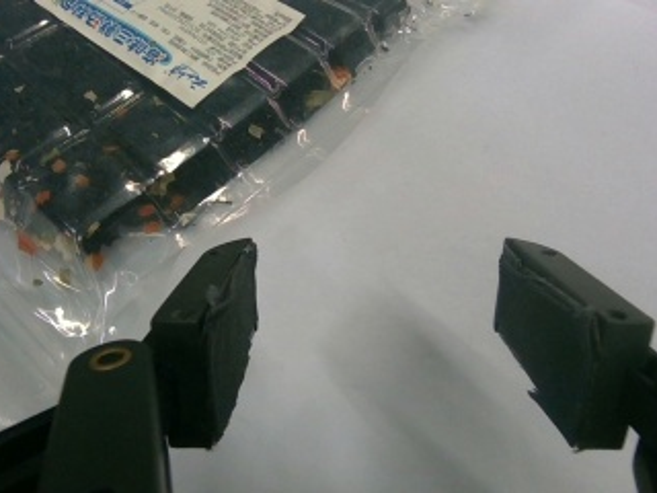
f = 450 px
Depth to the surface at (x=142, y=52), please. Report lengths in mm. Format: JSON
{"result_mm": 167}
Identify the one closer to the camera: the surface at (x=563, y=142) or the surface at (x=165, y=335). Format: JSON
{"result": "surface at (x=165, y=335)"}
Do you think the surface at (x=483, y=66) or the surface at (x=167, y=165) is closer to the camera? Format: JSON
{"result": "surface at (x=167, y=165)"}
From the camera, how far is the surface at (x=216, y=111), in mm? Format: JSON
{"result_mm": 157}
Give me the range from the camera to the surface at (x=374, y=114). Report lengths in mm. Format: JSON
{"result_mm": 172}
